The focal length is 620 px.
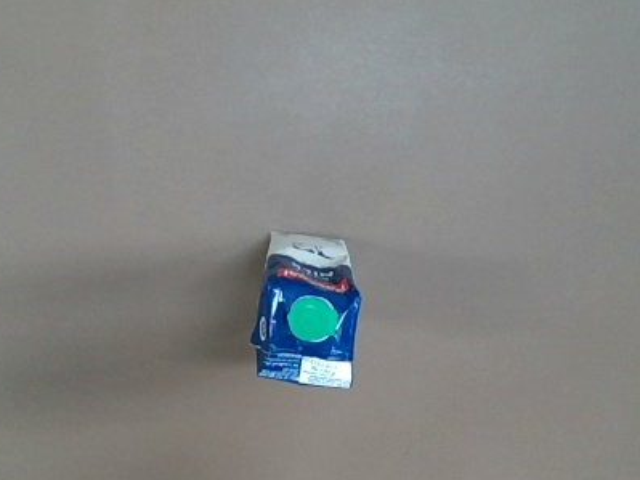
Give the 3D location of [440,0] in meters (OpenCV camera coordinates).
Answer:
(0.114, -0.227, 0.611)

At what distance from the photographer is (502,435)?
0.682 meters

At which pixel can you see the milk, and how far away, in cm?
[307,328], 43.2 cm

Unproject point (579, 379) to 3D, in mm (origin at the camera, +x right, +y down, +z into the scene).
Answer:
(282, 153, 680)

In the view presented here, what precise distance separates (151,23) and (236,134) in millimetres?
129

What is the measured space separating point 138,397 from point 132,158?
0.250 metres

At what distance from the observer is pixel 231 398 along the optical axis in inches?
25.62

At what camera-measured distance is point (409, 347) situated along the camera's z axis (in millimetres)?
659

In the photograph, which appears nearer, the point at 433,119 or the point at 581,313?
the point at 433,119

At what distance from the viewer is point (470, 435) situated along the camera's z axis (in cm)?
67.9

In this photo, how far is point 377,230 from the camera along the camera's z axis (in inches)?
25.11

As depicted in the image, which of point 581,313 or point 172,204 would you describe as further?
point 581,313

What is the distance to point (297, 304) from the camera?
0.435 metres

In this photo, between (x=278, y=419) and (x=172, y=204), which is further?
(x=278, y=419)

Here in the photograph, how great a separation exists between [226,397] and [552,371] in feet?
1.157

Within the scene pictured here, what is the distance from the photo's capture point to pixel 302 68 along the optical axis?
0.609 meters

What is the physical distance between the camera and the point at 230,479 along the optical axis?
663 mm

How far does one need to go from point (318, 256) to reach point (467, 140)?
0.207m
